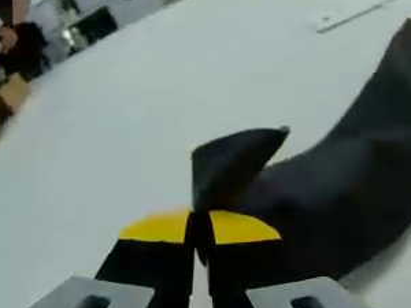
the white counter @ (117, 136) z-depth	40.9 centimetres
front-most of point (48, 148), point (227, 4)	point (48, 148)
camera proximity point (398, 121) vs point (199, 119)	point (398, 121)
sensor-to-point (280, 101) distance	31.5 centimetres
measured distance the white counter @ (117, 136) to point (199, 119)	13.2 centimetres
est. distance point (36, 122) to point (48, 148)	18.1 centimetres
